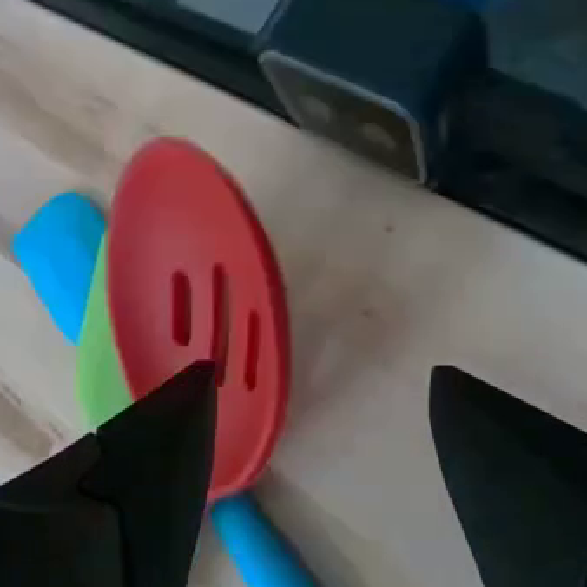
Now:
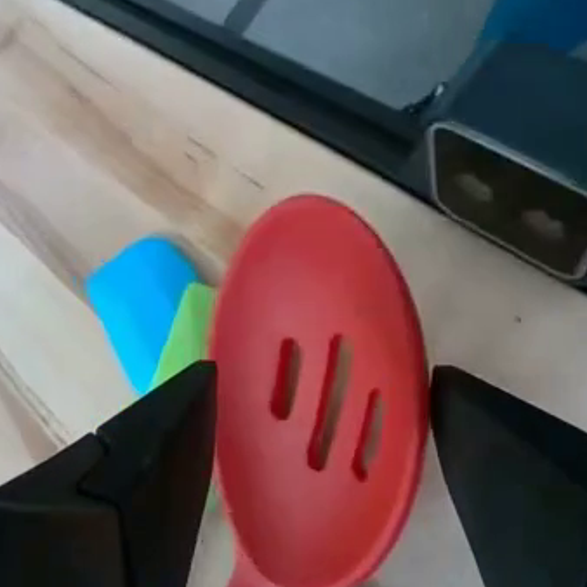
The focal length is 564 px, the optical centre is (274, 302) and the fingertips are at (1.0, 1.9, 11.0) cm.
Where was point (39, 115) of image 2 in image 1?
out of view
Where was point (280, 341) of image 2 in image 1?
[171, 274]
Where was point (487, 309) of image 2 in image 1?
[361, 223]
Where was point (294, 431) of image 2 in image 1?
[195, 353]
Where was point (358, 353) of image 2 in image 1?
[235, 279]
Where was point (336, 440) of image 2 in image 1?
[229, 357]
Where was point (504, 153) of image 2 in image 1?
[316, 75]
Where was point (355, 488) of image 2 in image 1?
[247, 396]
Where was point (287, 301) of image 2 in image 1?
[169, 239]
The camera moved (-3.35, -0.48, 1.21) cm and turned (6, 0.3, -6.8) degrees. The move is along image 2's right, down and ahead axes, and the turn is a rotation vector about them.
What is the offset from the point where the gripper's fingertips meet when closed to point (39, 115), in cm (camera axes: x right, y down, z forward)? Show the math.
Same point in image 1: out of view, so can't triangulate
Estimated depth ≈ 26.3 cm
Right of the camera ≈ -11.1 cm
Down from the camera ≈ -8.8 cm
From the fingertips = (right, down, depth) - fingertips = (-11.1, -8.8, 26.3) - (1.0, 1.9, 11.0) = (-12.1, -10.7, 15.3) cm
Between the fingers? no
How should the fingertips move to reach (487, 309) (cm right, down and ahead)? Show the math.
Same point in image 1: (361, 223)
Lens distortion: small
Without the rotation = (361, 223) rotated by (-6, -0.3, 6.8) degrees = (362, 293)
Shift in x = 362 - 487 = -125 px
Pixels from centre = 362 - 274 = 88 px
Depth = (focal length × move right - pixels from centre × move ahead) / shift = (564 × (-3.35) - 88 × 1.21) / (-125) = (-1889.4 - 106.48) / (-125) = -1995.88 / (-125) = 16.0 cm
Right of the camera = (x - centre x) × depth / focal length = (487 - 274) × 16.0 / 564 = 6.0 cm
Down from the camera = (y - centre y) × depth / focal length = (309 - 302) × 16.0 / 564 = 0.2 cm
From the fingertips = (right, down, depth) - fingertips = (6.0, 0.2, 16.0) - (1.0, 1.9, 11.0) = (5.0, -1.7, 5.0) cm
Between the fingers? no
